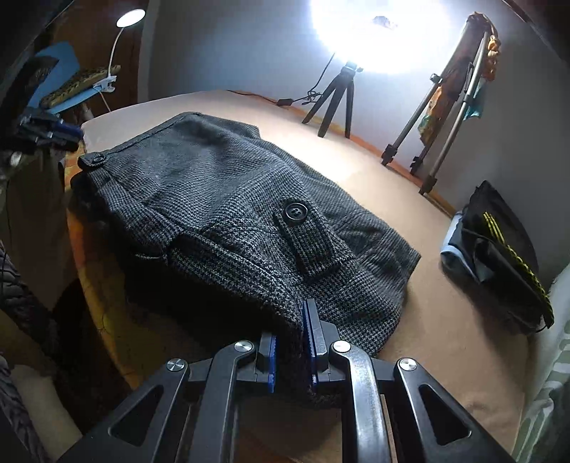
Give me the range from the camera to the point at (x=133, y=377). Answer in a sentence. The scene depth at the point at (x=133, y=377) is 10.2 cm.
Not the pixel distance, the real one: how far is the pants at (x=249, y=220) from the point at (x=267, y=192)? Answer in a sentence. Going straight from the pants at (x=249, y=220) to the point at (x=267, y=192) covers 3.8 cm.
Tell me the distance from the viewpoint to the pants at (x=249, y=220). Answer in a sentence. The z-distance from the camera to the pants at (x=249, y=220) is 12.9 cm.
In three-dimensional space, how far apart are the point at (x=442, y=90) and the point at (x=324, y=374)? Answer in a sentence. The point at (x=442, y=90) and the point at (x=324, y=374) sit about 52.6 cm from each other.
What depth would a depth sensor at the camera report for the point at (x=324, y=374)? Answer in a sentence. The image puts the point at (x=324, y=374) at a depth of 6.7 cm.
